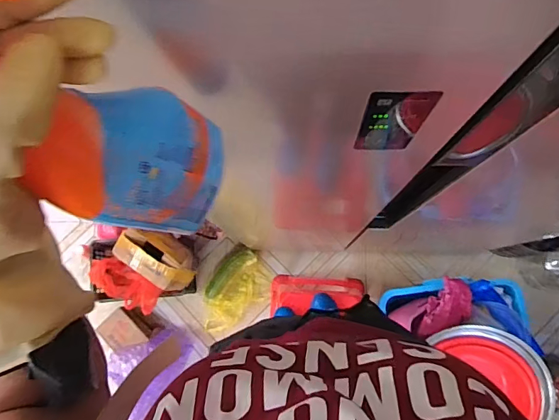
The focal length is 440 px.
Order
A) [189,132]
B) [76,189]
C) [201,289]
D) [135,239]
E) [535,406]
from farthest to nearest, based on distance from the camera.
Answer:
1. [201,289]
2. [135,239]
3. [535,406]
4. [189,132]
5. [76,189]

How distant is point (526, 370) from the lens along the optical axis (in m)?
1.270

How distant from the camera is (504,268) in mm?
1968

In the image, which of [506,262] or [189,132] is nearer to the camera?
[189,132]

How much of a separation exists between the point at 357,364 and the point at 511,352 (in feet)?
3.940

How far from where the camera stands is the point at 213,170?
35.1 centimetres

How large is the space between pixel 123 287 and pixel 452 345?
1255mm

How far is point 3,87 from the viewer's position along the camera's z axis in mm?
165

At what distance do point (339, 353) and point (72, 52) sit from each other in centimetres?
25.4

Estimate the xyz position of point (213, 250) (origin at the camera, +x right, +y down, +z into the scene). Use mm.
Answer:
(-296, 179, 1975)

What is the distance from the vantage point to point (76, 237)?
2014 millimetres

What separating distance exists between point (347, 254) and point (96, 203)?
5.726 feet

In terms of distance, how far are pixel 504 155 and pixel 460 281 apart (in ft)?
1.565

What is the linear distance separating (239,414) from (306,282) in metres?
1.676

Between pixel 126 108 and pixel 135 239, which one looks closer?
pixel 126 108

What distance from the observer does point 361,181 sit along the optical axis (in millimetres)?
1661

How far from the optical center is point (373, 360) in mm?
304

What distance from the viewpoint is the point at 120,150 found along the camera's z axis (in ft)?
0.808

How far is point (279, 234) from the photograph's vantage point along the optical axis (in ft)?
6.969

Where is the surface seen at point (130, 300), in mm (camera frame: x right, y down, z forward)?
(-575, 348, 1706)

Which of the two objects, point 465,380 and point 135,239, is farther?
point 135,239

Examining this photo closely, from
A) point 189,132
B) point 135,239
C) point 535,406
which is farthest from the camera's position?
point 135,239

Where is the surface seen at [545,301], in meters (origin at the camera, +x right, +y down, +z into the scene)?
(1.160, 0.400, 1.930)
